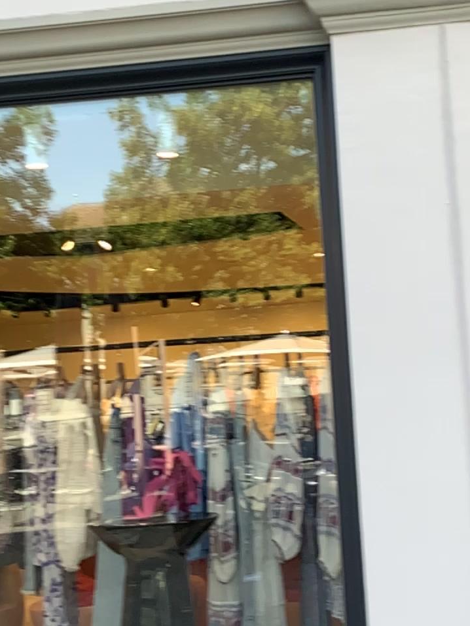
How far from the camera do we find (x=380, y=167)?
2737 mm

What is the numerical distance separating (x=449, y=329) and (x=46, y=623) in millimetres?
2003

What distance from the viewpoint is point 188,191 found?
3913 mm

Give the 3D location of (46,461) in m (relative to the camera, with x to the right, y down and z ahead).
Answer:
(-0.70, 0.55, 3.97)

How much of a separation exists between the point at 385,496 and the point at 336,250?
26.0 inches

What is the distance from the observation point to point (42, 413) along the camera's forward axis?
3978mm

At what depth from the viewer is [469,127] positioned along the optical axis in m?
2.71

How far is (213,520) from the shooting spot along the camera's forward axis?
389 cm

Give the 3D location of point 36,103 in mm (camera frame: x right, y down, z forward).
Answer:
(-588, -624, 3114)

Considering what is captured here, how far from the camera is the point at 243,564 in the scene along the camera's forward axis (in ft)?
12.7

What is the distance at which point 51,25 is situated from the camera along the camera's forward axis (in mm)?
2950

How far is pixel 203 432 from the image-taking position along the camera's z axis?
390 centimetres

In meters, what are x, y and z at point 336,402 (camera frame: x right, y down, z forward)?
(0.27, 0.24, 2.81)

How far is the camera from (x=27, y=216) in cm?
380
